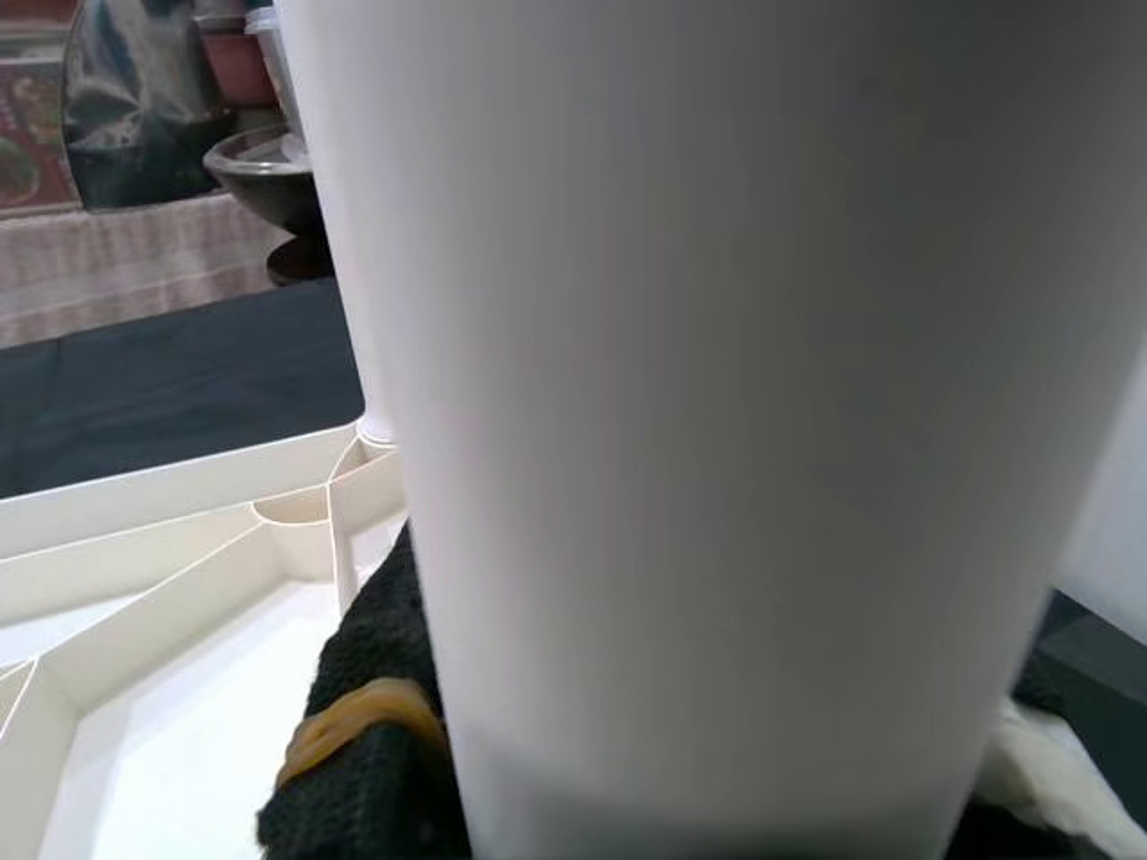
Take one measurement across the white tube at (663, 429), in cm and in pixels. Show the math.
True size ≈ 5.1 cm
Opposite edges: (400, 429), (1104, 429)
Size in pixels = 1104 - 400 = 704 px
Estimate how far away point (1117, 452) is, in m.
0.28
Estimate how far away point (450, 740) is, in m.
0.07
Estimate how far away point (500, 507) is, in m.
0.05
